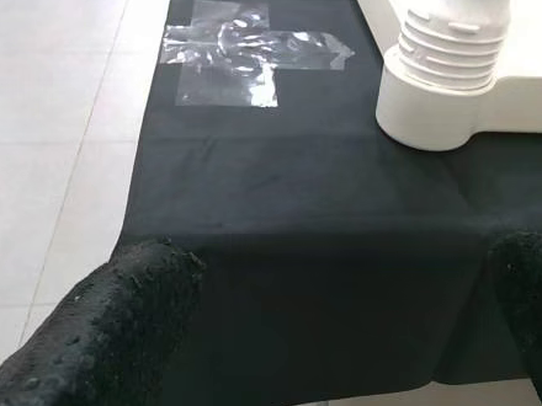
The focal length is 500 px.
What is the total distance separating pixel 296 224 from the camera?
213mm

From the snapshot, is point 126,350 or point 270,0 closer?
point 126,350

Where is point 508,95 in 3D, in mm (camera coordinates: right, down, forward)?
(120, -54, 244)

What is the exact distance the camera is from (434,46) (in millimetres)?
217

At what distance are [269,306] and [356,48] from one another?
0.20m

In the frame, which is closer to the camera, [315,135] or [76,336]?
[76,336]

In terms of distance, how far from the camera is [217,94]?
28.8 centimetres

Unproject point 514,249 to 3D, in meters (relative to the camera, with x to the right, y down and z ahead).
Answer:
(0.046, 0.009, 0.091)

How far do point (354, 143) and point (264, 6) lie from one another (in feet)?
0.60

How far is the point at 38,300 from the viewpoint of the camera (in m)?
1.06

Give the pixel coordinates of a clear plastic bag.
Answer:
[246,49]

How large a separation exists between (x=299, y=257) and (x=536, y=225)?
0.349 ft

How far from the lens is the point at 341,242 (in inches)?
8.34

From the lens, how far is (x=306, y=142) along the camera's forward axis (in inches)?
10.05

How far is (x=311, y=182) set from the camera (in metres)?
0.23

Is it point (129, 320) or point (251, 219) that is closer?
point (129, 320)

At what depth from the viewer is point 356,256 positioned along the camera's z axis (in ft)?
0.70
